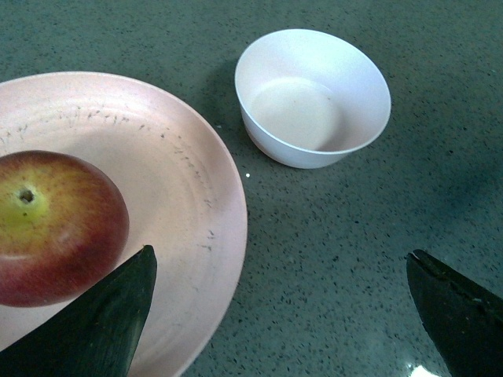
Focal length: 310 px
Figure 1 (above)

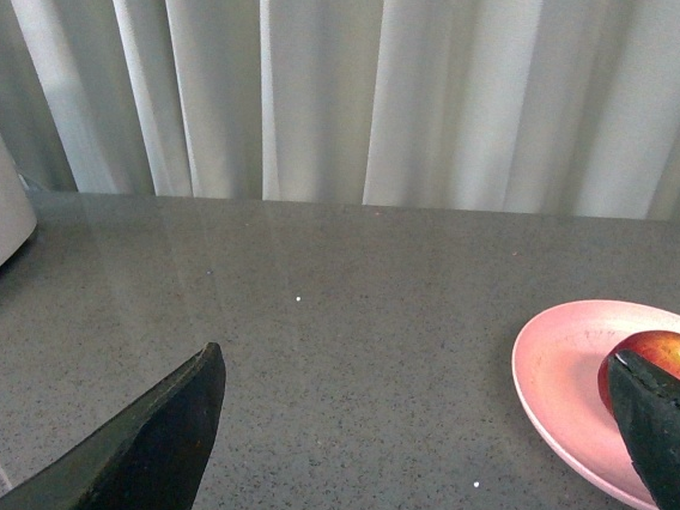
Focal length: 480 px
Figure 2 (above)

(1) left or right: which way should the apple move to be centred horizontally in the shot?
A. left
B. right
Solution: A. left
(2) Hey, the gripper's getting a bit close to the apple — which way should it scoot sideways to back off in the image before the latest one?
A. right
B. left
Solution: A. right
